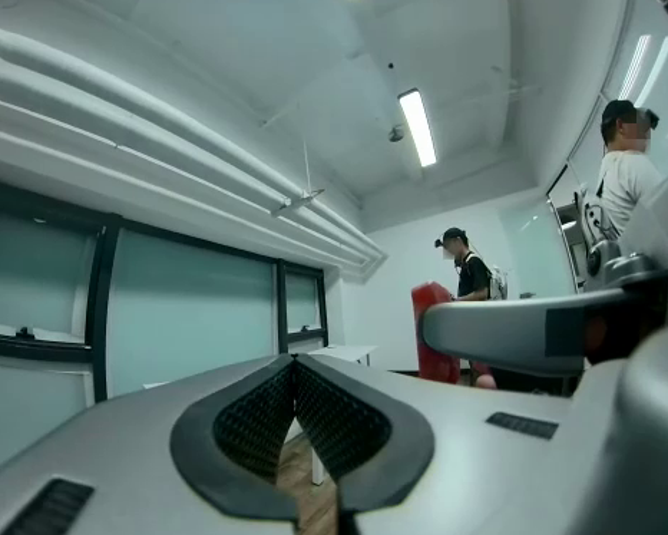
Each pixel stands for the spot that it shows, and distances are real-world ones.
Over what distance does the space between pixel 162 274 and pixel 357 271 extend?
2.876 metres

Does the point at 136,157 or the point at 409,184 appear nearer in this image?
the point at 136,157

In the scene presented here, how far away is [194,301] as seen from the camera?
145.7cm

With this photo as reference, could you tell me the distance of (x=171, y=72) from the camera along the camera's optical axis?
0.997m

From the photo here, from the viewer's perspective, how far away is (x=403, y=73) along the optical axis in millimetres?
1814

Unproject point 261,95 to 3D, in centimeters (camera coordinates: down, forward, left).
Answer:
(-171.8, 169.3, 65.7)

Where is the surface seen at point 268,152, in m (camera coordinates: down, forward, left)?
(-1.182, 1.965, 0.639)

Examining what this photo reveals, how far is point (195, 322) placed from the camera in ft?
4.717

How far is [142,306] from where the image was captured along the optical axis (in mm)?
1095

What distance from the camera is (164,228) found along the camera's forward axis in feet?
4.105

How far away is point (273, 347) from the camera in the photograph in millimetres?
2130

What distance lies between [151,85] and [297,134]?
1.714 meters

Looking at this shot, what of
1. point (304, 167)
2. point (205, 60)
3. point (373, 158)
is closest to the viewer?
point (205, 60)

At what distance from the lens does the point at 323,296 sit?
9.948ft

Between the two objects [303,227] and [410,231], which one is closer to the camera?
[303,227]

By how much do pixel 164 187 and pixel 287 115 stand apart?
1661mm

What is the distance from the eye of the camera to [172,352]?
1230 millimetres

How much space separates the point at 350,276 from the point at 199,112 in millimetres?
2793

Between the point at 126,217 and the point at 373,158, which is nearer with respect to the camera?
the point at 126,217

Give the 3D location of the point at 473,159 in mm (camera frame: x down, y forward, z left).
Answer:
(-1725, 3166, -2390)

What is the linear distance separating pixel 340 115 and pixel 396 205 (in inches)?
76.99

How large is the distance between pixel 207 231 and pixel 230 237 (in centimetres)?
19.7

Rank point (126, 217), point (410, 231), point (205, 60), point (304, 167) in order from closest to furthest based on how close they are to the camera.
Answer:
point (126, 217) → point (205, 60) → point (304, 167) → point (410, 231)
